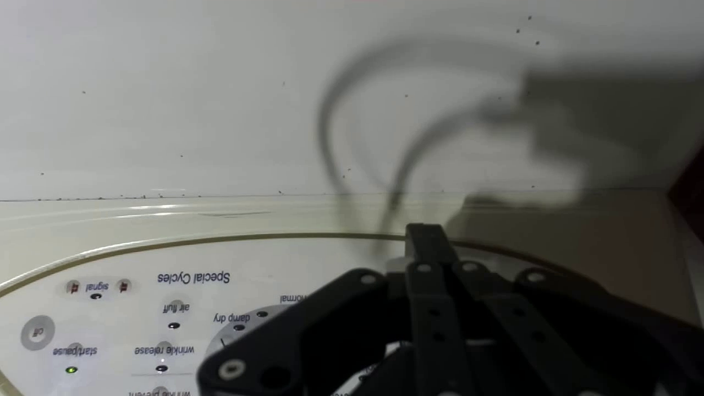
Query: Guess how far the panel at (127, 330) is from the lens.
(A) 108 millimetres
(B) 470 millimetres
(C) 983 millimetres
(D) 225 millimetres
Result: D
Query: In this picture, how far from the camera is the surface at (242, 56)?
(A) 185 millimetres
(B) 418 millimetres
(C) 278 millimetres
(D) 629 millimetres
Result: A
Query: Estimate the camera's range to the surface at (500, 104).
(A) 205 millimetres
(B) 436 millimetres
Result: A
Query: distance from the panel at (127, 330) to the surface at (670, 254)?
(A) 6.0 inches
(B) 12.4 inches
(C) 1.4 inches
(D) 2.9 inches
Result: B
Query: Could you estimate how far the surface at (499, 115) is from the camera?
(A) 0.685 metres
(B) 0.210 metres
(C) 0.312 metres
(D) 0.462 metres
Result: B
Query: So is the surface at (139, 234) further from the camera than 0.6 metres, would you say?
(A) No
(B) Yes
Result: A
